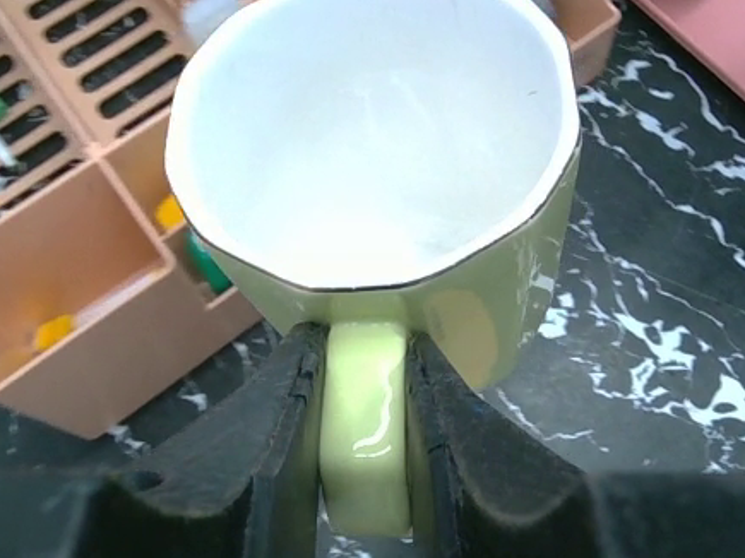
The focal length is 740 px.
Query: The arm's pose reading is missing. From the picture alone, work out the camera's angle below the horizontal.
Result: 67°
